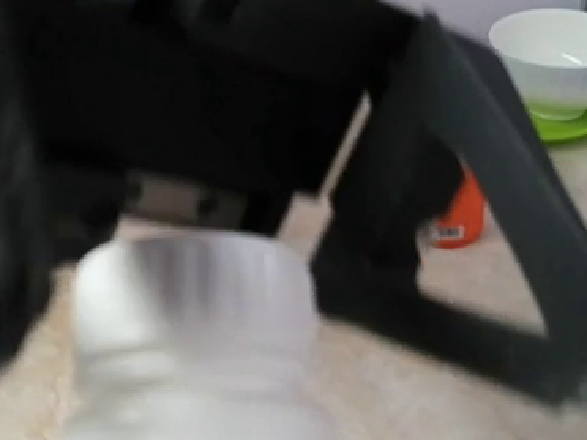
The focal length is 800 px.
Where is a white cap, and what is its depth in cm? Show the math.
Position in the image: (202, 294)
Edges: (75, 303), (313, 295)
Size in the image = sqrt((313 - 75)^2 + (303 - 295)^2) = 238 px
True size ≈ 2.8 cm
Distance from the camera = focal length * true size / size in the image = 800 * 2.8 / 238 = 9.4 cm
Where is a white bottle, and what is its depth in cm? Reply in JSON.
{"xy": [194, 421], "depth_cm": 7.8}
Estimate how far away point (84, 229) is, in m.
0.147
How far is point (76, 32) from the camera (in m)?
0.144
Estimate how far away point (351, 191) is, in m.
0.169
